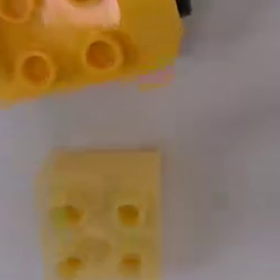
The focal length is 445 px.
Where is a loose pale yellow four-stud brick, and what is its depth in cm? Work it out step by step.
Location: (102, 220)
Edge pixels: (40, 221), (160, 221)
Size in pixels = 160 - 40 = 120 px
True size ≈ 3.3 cm
Depth = focal length · true size / size in pixels = 445 · 3.3 / 120 = 12.2 cm
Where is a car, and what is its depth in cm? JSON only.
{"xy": [50, 5], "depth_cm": 10.0}
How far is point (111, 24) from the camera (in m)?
0.101
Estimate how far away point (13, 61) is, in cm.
10.6
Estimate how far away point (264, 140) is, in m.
0.134
